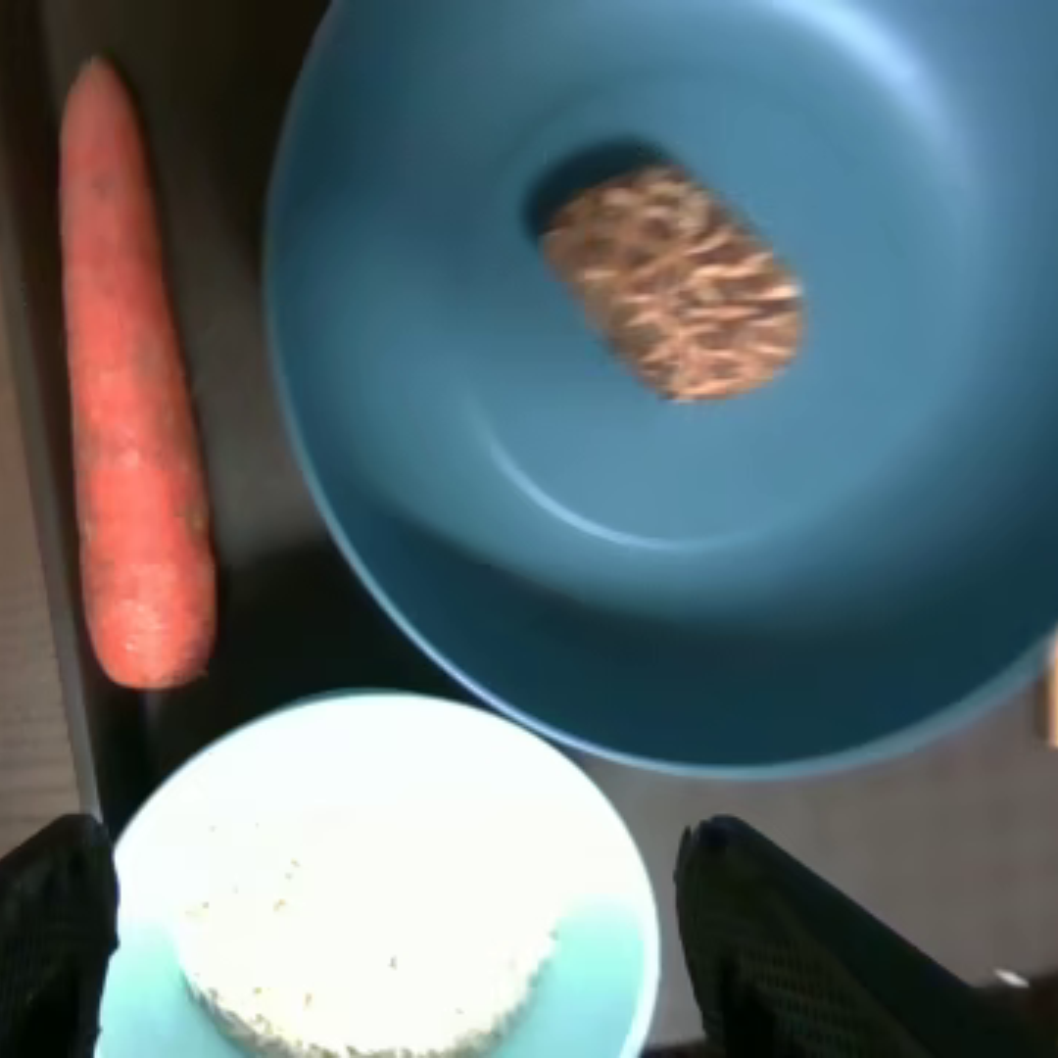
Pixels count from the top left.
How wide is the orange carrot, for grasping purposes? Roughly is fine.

2 cm

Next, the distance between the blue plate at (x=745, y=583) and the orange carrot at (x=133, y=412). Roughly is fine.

15 cm

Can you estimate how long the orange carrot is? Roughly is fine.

14 cm

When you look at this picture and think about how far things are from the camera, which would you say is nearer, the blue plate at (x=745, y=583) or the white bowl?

the white bowl

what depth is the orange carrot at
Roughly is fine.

20 cm

